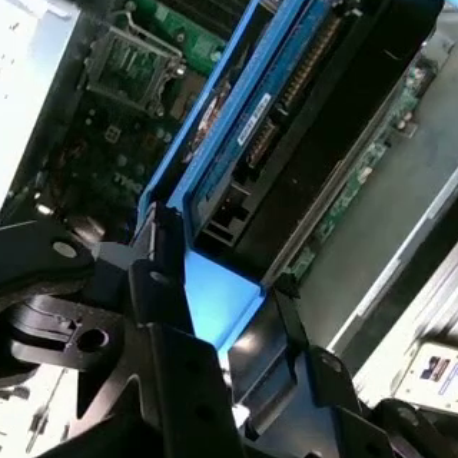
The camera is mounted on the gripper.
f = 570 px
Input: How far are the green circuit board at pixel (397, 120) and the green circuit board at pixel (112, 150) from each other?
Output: Around 23.4 centimeters
